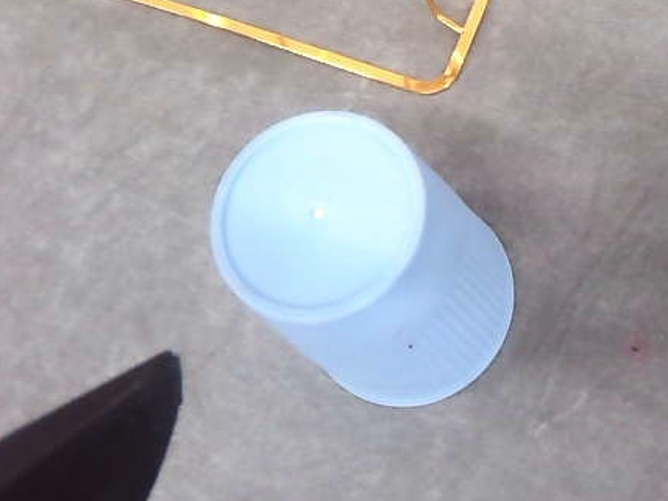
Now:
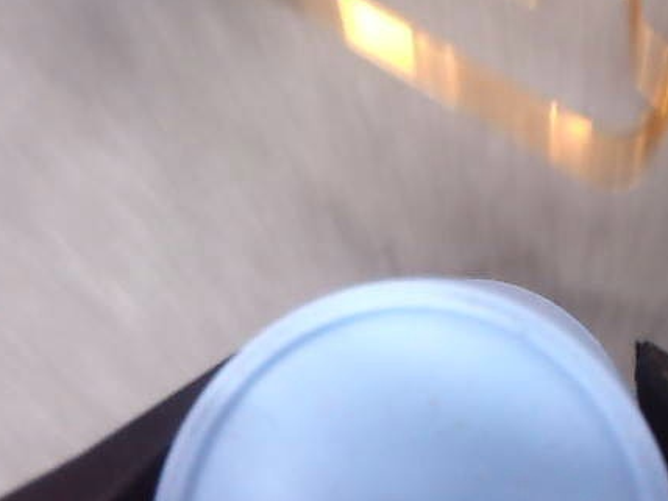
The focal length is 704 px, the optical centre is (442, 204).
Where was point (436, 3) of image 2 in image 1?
[289, 12]
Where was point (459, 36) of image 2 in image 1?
[309, 32]
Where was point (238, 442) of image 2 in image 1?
moved
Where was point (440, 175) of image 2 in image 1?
hidden
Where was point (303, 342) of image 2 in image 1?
moved
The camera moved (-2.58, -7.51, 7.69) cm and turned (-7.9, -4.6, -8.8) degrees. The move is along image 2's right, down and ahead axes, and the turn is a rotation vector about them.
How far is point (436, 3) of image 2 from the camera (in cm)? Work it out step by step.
Match in image 1: (289, 12)
Lens distortion: small
Corrected for the turn = (289, 12) rotated by (7.9, 4.6, 8.8) degrees = (381, -112)
Disparity in y = -112 − 3 = -115 px
Pixels from centre = -112 − 204 = -316 px
Depth = (focal length × move down − pixels from centre × move ahead) ÷ disparity = (704 × (-7.51) − (-316) × 7.69) ÷ (-115) = (-5287.04 − (-2430.04)) ÷ (-115) = -2857 ÷ (-115) = 24.8 cm
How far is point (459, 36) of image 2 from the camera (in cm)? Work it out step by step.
Match in image 1: (309, 32)
Lens distortion: small
Corrected for the turn = (309, 32) rotated by (7.9, 4.6, 8.8) degrees = (398, -87)
Disparity in y = -87 − 36 = -123 px
Pixels from centre = -87 − 204 = -291 px
Depth = (focal length × move down − pixels from centre × move ahead) ÷ disparity = (704 × (-7.51) − (-291) × 7.69) ÷ (-123) = (-5287.04 − (-2237.79)) ÷ (-123) = -3049.25 ÷ (-123) = 24.8 cm
